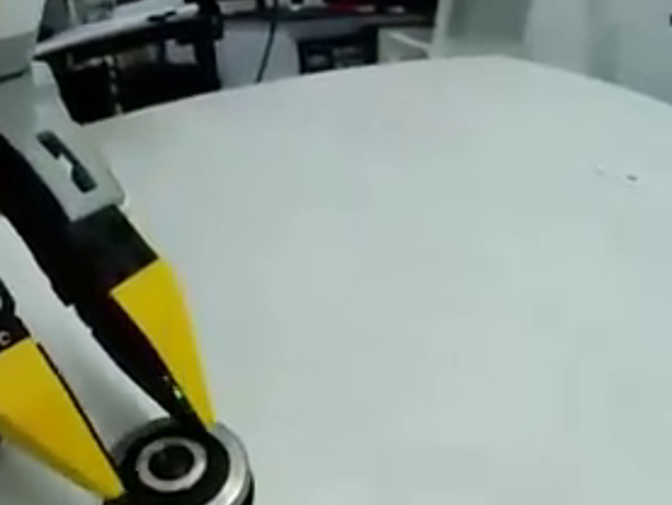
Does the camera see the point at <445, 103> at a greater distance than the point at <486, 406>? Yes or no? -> yes
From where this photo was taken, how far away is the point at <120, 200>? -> Depth: 14.0 cm.
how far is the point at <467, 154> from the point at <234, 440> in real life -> 34.2 cm or so.
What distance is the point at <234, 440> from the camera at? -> Around 13.3 cm.
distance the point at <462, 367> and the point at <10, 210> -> Somewhere around 17.1 cm.
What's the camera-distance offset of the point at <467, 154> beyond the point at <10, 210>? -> 27.9 cm, approximately.
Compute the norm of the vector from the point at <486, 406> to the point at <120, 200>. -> It's about 14.2 cm.
